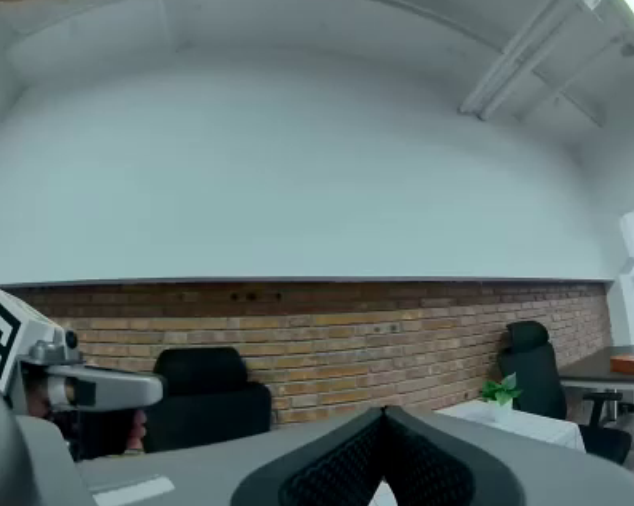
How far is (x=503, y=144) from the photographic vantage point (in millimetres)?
1558

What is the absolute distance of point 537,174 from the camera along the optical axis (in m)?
1.513

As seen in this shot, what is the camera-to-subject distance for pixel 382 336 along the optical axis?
1058 mm

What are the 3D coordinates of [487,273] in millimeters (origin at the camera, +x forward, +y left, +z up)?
(1089, -917, -90)

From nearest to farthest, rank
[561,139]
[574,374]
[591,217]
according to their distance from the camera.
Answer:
[574,374] < [591,217] < [561,139]

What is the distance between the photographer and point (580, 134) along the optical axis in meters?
1.652

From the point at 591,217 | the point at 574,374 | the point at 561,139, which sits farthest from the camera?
the point at 561,139

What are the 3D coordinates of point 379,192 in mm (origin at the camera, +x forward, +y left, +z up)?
(1184, -302, 312)

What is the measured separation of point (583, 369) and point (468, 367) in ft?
3.178

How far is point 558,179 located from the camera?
1582mm

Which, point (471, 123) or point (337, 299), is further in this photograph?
point (471, 123)

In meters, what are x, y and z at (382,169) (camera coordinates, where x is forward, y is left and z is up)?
(1.241, -0.331, 0.451)

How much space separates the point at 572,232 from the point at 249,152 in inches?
98.09

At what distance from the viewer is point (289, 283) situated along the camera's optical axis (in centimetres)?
111.8

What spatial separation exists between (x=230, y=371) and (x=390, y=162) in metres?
1.267

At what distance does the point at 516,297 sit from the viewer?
1.210 meters

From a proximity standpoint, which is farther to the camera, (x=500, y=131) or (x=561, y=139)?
(x=561, y=139)

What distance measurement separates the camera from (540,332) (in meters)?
0.980

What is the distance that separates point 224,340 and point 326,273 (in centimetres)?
52.6

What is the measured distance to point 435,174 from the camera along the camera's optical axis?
1.286m

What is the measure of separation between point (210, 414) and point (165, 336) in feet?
1.307

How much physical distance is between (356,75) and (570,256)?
214.6 cm
